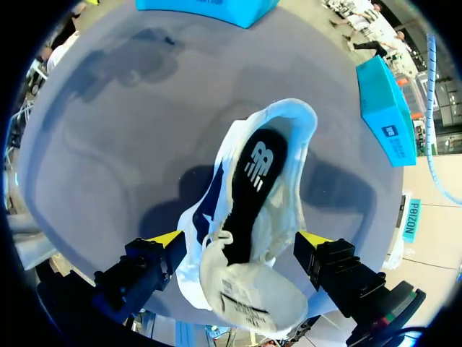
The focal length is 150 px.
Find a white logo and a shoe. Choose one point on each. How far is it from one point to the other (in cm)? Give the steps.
White logo: at (262, 155), depth ≈ 18.9 cm
Shoe: at (249, 215), depth ≈ 18.1 cm
Difference in the image plane ≈ 7.5 cm
Depth difference = 18.9 − 18.1 = 0.8 cm
Distance = √(difference in the image plane² + depth difference²) = √(7.5² + 0.8²) = 7.5 cm
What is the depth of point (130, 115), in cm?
17.3
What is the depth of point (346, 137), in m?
0.301
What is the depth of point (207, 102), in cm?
20.9
